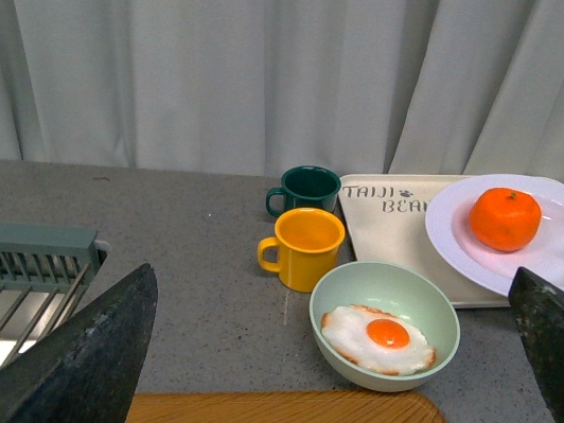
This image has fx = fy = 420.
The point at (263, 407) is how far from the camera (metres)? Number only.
0.352
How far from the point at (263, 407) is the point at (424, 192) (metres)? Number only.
0.433
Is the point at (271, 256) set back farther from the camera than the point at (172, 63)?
no
